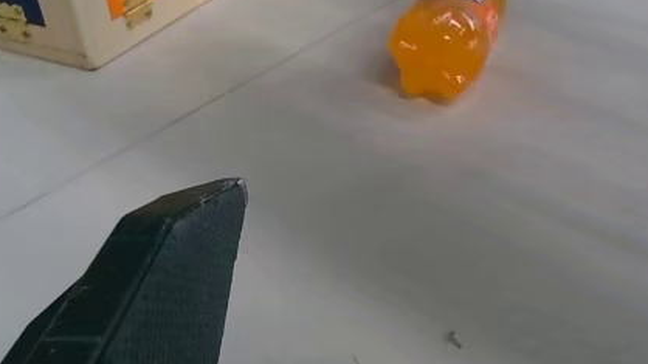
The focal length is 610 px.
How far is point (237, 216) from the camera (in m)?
0.099
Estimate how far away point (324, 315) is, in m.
0.215
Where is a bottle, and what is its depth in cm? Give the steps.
Location: (441, 42)
Endpoints: (407, 10), (489, 51)
Span in the image = sqrt((489 - 407)^2 + (51 - 10)^2) = 92 px
Real span: about 5.0 cm
Depth = focal length * real span / span in the image = 610 * 5.0 / 92 = 33.2 cm
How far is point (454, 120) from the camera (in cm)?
32.3
